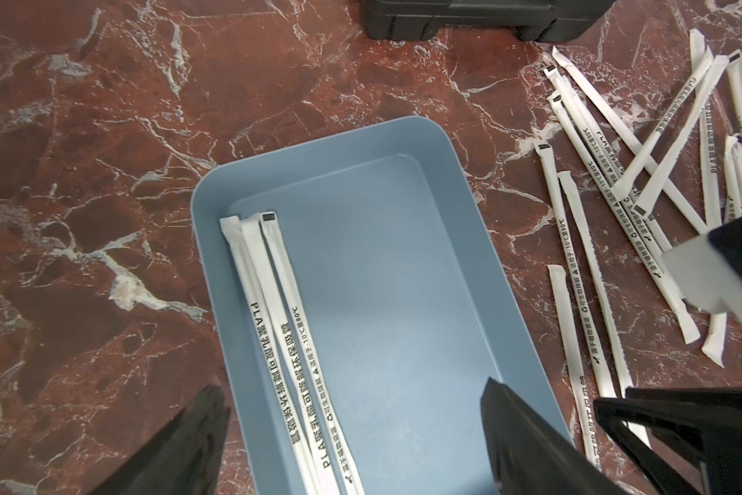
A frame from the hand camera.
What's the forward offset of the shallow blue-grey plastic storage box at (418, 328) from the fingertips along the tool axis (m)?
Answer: Roughly 0.105m ahead of the tips.
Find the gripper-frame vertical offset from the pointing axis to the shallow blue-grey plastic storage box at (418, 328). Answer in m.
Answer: Go 0.075m down.
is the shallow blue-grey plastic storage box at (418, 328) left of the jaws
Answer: No.
